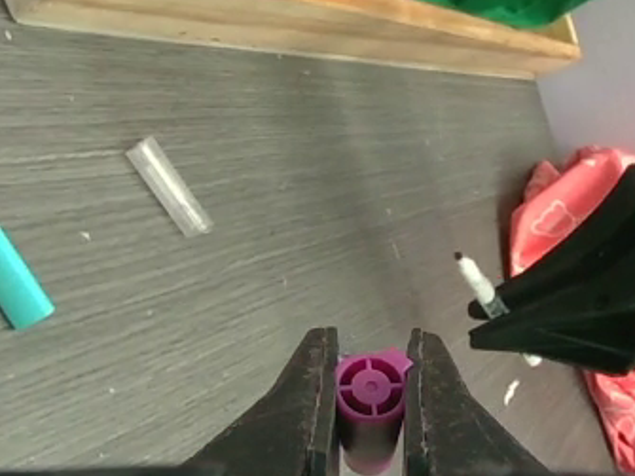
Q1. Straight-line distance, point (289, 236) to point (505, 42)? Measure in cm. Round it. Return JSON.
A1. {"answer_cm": 27}

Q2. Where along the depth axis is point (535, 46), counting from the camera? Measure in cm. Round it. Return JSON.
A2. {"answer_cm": 58}

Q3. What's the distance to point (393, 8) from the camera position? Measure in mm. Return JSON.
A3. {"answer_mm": 383}

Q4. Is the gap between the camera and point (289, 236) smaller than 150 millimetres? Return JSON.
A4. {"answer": false}

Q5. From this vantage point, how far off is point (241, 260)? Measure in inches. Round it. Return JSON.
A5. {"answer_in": 13}

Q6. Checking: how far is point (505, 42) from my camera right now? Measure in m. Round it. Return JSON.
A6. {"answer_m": 0.52}

